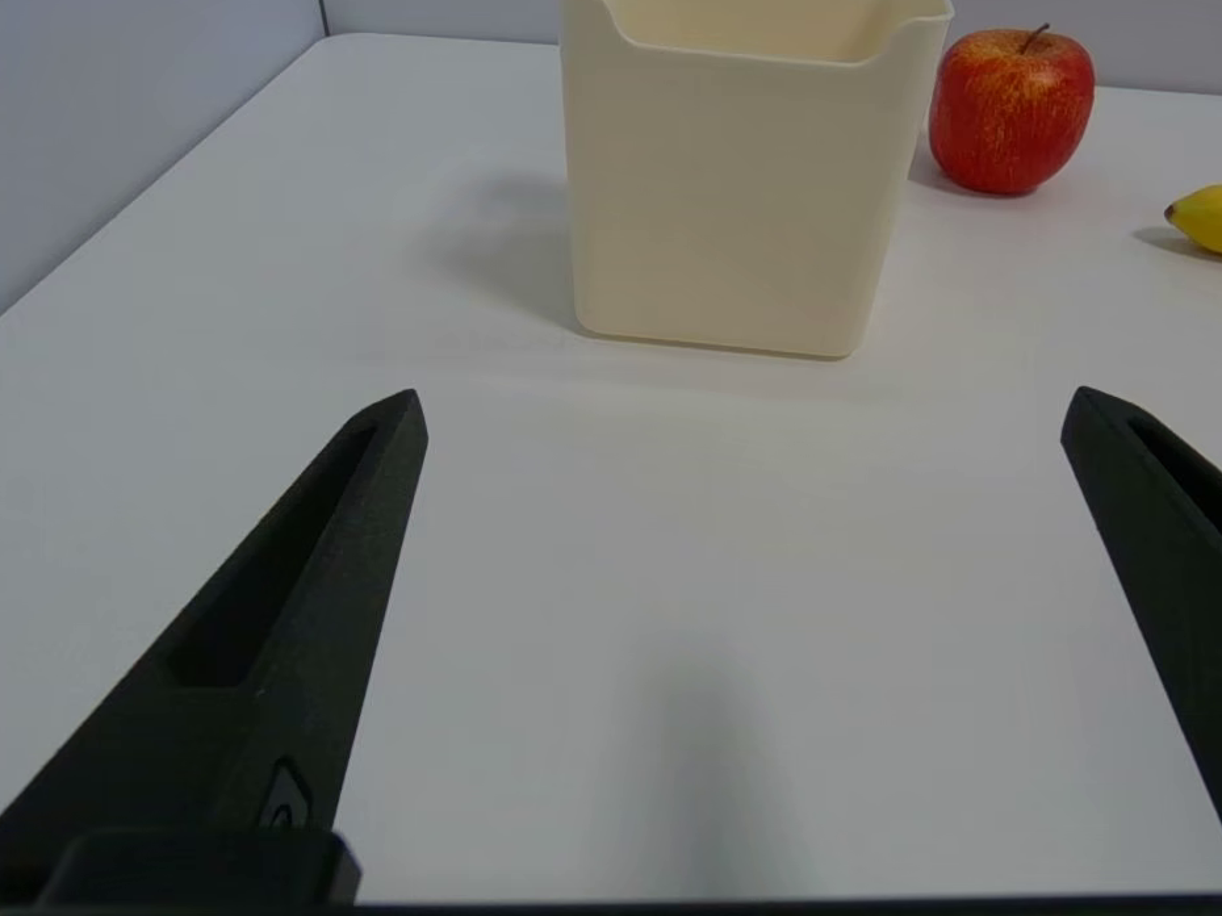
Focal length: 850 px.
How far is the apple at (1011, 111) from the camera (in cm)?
40.9
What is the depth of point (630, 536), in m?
0.25
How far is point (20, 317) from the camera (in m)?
0.31
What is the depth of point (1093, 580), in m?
0.25
